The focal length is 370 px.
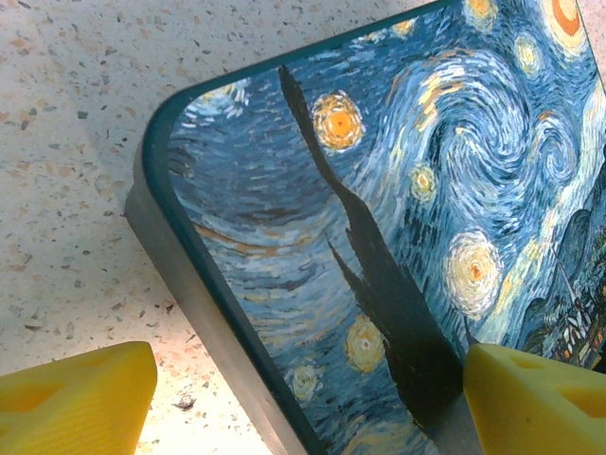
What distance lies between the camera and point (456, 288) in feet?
0.311

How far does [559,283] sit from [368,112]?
87 mm

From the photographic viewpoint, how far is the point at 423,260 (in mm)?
90

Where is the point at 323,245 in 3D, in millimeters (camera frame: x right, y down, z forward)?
(4, 4, 77)

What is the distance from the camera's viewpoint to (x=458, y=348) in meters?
0.094

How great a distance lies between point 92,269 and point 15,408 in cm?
5.5

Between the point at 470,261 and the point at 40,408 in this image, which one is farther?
the point at 470,261

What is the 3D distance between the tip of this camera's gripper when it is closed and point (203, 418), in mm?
63

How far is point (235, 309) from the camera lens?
0.067 metres

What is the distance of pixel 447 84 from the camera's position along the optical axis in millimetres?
97

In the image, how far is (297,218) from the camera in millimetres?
74

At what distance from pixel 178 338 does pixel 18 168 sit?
0.074 meters

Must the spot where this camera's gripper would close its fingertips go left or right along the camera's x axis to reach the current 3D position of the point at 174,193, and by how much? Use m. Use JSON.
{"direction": "left", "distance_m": 0.023}

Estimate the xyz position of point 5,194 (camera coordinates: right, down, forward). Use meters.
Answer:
(-0.089, -0.010, 0.109)

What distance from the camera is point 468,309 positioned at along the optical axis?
9.6 cm

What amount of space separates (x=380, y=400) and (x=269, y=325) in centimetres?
3.3

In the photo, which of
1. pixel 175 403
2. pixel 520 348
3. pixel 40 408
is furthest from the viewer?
pixel 175 403

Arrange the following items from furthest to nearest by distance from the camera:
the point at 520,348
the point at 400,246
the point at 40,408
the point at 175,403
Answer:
the point at 175,403
the point at 520,348
the point at 400,246
the point at 40,408

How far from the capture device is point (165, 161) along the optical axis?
2.46 inches

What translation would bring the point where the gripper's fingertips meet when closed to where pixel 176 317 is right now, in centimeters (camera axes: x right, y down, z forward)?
(-4.6, -0.2, 3.7)

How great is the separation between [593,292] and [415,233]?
8.7 centimetres

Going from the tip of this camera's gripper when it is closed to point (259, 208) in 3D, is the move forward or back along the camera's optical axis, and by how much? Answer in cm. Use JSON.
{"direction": "back", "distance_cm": 2.2}

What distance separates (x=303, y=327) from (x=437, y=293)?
0.038 metres

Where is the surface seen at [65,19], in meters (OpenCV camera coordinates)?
(-0.078, -0.068, 0.120)

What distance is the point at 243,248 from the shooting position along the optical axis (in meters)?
0.069

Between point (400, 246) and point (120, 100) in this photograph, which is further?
point (120, 100)
